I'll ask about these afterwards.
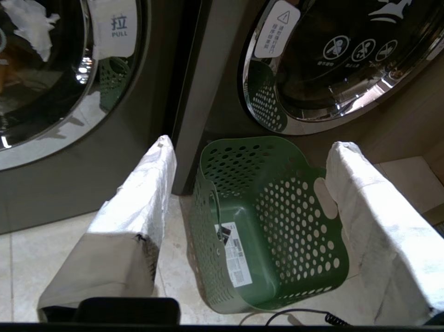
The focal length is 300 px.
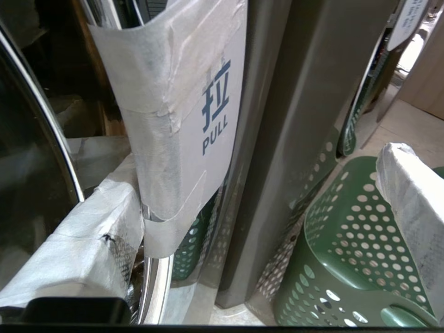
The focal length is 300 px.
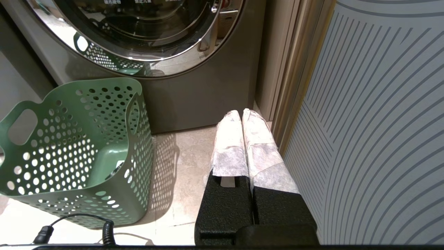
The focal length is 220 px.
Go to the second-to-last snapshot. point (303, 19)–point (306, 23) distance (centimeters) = 0.3
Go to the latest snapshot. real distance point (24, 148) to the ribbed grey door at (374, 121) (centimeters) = 73.4
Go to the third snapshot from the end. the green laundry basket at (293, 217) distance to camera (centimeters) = 78.8
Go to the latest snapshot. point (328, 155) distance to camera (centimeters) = 39.3
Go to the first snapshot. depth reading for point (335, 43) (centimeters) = 55.8
